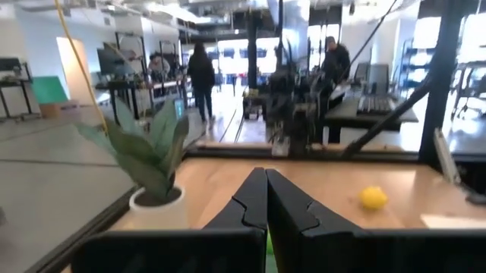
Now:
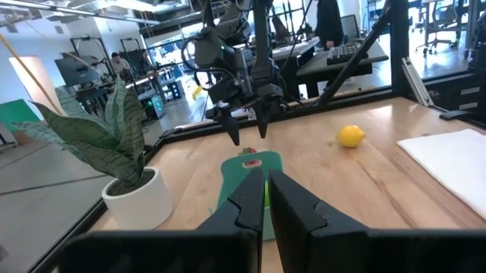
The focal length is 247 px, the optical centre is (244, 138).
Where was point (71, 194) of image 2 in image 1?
[78, 177]
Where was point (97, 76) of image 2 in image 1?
[130, 70]
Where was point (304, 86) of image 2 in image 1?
[327, 128]
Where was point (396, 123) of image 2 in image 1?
[417, 192]
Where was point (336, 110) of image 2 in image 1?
[358, 164]
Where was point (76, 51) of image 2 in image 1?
[118, 44]
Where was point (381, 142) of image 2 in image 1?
[401, 210]
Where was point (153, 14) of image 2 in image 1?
[195, 24]
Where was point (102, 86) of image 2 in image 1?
[132, 81]
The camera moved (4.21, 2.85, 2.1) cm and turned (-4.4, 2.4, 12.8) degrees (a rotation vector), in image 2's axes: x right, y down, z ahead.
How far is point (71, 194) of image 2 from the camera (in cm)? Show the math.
Match in image 1: (78, 177)
Lens distortion: small
With the camera's turn undone = (78, 177) rotated by (4.4, -2.4, -12.8) degrees = (76, 196)
Parallax in x = 76 − 71 = 5 px, too small to triangulate
Depth by eye ≈ 253.7 cm
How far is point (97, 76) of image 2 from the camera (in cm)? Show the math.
Match in image 1: (130, 70)
Lens distortion: small
With the camera's turn undone = (130, 70) rotated by (4.4, -2.4, -12.8) degrees = (100, 77)
Parallax in x = 100 − 97 = 3 px, too small to triangulate
Depth by eye ≈ 391.6 cm
